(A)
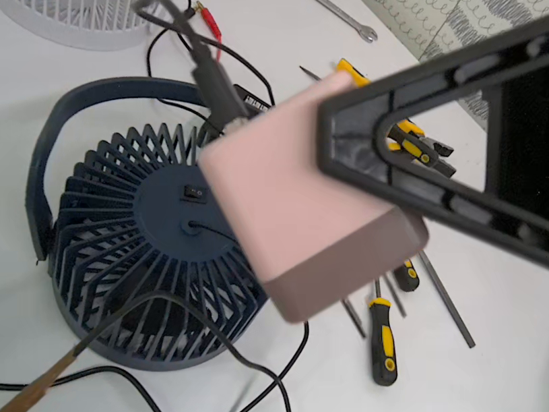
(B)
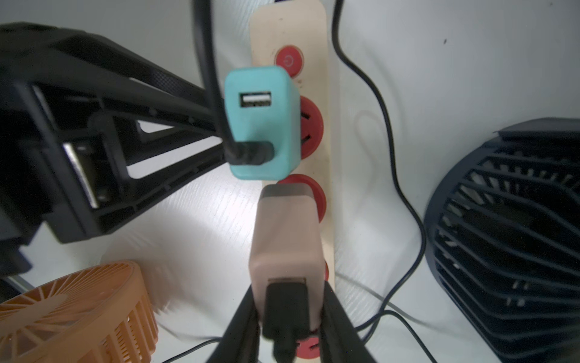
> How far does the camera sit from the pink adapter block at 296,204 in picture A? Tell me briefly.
Estimated at 10.5 centimeters.
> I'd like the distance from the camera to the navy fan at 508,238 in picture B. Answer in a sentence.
It's 10.2 centimeters away.
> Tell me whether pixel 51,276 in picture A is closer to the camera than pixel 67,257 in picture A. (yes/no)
No
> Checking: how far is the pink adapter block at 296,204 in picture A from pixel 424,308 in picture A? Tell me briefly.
Roughly 30.8 centimeters in a straight line.
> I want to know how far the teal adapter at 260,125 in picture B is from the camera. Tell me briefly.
Somewhere near 7.7 centimeters.
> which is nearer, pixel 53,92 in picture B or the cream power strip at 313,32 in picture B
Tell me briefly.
Should be pixel 53,92 in picture B.
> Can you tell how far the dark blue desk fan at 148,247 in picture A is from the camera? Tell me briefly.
25.1 centimeters or so.
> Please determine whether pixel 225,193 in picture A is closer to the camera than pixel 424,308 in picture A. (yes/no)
Yes
